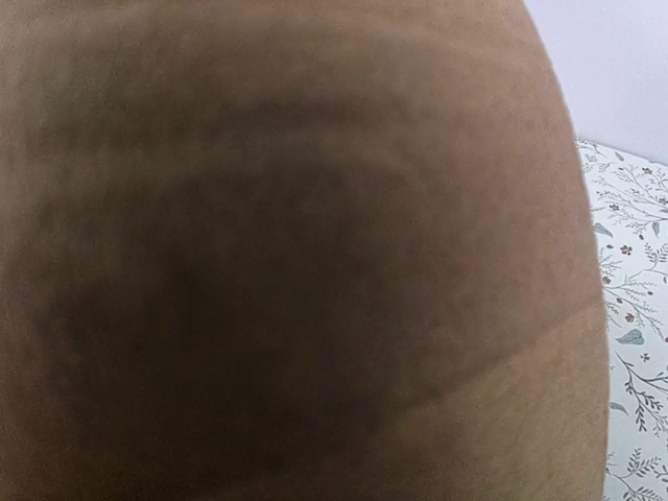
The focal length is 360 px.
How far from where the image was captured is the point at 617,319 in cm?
29.1

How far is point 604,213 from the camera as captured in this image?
1.272 ft

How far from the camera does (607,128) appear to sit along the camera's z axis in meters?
0.459

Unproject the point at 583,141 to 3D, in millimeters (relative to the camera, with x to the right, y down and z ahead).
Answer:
(437, -188, 501)

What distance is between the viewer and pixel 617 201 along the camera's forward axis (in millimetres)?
392

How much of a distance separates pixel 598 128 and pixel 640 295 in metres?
0.336

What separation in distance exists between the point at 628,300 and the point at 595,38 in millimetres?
394

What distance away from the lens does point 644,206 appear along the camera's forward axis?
366mm

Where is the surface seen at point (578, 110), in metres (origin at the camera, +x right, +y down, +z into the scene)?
(0.422, -0.239, 0.486)

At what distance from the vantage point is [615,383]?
0.250 meters

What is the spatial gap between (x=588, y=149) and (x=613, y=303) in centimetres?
31.6

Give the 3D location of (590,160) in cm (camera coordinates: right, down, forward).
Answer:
(41.6, -14.4, 46.6)

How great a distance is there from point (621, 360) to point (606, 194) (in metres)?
0.261

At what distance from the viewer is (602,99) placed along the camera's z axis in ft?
1.427

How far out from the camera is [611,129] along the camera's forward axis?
1.493 ft

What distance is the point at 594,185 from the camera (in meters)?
0.428
